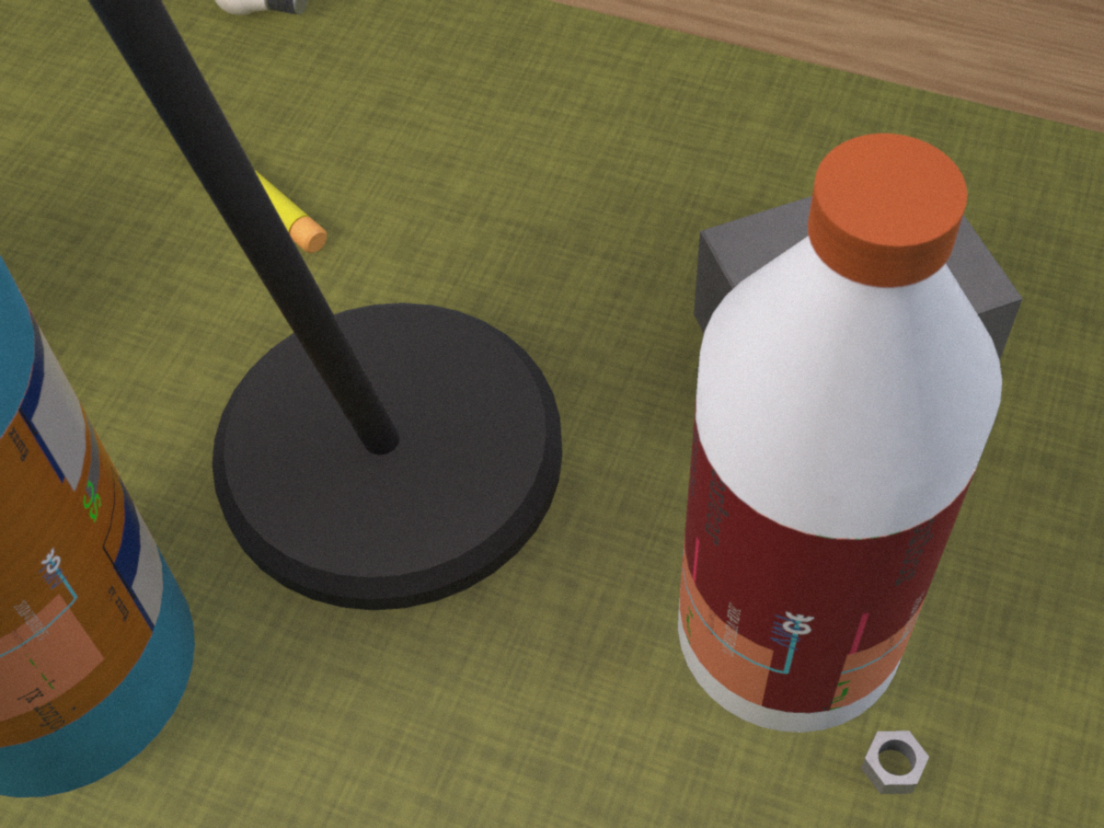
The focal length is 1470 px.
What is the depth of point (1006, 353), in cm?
51.6
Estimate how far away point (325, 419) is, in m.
0.49
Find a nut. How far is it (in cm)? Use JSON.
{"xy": [905, 748], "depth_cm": 43.3}
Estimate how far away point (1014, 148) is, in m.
0.57
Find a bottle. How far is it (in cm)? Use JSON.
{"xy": [833, 443], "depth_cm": 32.0}
